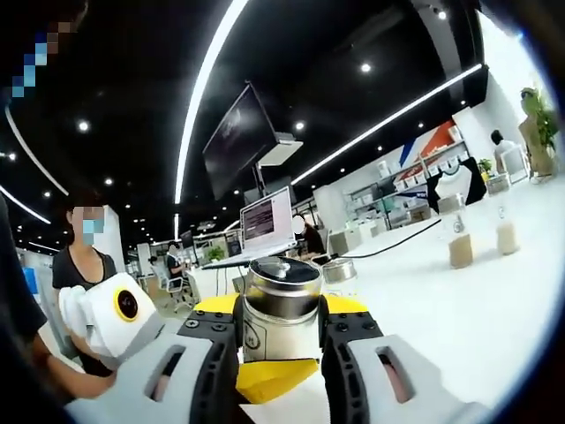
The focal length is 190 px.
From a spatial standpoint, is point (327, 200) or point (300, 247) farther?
point (327, 200)

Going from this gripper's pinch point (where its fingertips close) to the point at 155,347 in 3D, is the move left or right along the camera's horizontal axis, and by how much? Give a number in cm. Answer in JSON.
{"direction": "left", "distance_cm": 5.7}

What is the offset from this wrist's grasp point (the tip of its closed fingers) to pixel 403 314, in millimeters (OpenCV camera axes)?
(142, 74, 41)

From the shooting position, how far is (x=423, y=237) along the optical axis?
0.510m

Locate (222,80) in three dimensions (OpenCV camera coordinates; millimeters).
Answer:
(-765, -1732, 1935)

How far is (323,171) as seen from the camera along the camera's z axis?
544.1 centimetres

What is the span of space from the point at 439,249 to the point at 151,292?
6.075 meters

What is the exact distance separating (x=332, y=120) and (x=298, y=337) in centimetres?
395.6

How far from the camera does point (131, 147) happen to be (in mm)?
2354

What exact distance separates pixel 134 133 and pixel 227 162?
259.5 centimetres

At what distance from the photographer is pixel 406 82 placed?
2.232 meters

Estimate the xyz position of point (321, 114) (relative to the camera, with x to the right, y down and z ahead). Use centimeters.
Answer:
(77.9, -184.8, 313.9)

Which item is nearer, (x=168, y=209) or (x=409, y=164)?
(x=409, y=164)

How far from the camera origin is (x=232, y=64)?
170.9cm

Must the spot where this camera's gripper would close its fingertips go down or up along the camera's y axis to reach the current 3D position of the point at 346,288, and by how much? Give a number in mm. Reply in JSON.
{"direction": "down", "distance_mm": 41}

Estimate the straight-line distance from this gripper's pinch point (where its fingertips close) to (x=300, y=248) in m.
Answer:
2.419

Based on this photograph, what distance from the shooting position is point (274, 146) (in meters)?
0.677

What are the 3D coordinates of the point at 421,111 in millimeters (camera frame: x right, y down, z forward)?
(3502, -2486, 3129)

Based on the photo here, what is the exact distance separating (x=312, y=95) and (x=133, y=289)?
324.9cm

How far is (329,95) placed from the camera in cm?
265.0

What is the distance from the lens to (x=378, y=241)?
2.659 feet

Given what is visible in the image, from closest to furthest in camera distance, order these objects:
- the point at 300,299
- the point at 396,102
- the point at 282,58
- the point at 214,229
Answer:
the point at 300,299 → the point at 282,58 → the point at 396,102 → the point at 214,229

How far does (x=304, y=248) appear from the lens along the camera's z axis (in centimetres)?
248.0

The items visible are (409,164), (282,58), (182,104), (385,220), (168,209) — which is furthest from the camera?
(168,209)

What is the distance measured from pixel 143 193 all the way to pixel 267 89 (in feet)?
12.873

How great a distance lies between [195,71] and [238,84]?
668 mm

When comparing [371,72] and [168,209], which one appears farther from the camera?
[168,209]
